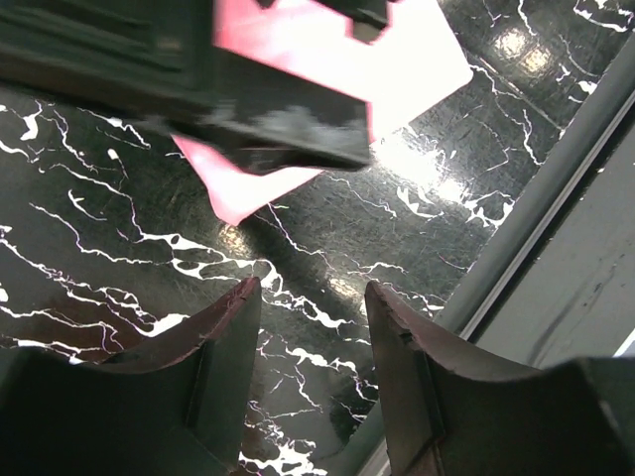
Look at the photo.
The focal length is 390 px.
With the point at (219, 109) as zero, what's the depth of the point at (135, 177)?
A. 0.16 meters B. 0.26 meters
A.
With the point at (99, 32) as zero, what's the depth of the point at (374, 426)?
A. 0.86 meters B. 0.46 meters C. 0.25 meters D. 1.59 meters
C.
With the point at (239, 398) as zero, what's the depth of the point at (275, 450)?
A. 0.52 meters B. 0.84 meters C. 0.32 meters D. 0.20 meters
D.
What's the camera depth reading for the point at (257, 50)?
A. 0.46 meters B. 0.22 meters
B.
